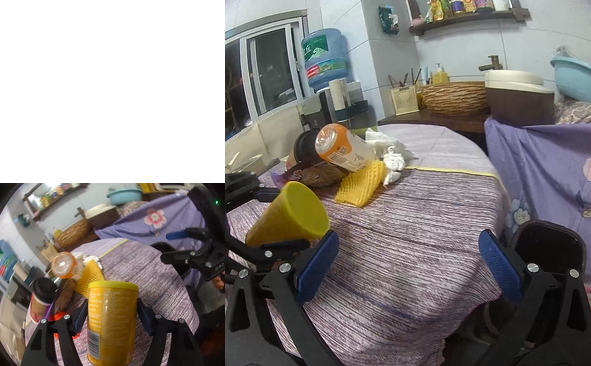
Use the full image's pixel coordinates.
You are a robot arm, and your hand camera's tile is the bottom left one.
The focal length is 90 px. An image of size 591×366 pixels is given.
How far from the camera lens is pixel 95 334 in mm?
73

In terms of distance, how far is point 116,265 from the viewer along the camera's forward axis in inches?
10.07

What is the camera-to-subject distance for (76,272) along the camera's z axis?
0.18 meters

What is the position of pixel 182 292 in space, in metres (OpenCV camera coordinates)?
(0.143, 0.030, 0.132)

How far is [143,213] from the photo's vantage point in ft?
1.46

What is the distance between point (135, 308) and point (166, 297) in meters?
0.10

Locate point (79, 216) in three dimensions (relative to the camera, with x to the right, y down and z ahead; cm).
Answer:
(-38.2, -70.3, 75.4)

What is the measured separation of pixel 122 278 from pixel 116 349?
6.64 inches

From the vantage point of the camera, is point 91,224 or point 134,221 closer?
point 134,221

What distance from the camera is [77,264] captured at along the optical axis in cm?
17.9

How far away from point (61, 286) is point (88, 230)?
0.63 meters

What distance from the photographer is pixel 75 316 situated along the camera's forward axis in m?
0.07

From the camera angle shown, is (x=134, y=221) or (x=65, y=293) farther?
(x=134, y=221)

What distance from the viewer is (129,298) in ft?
0.27

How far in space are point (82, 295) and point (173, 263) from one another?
8.82 inches

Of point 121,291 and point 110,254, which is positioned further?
point 110,254

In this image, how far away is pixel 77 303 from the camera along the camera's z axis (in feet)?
0.72
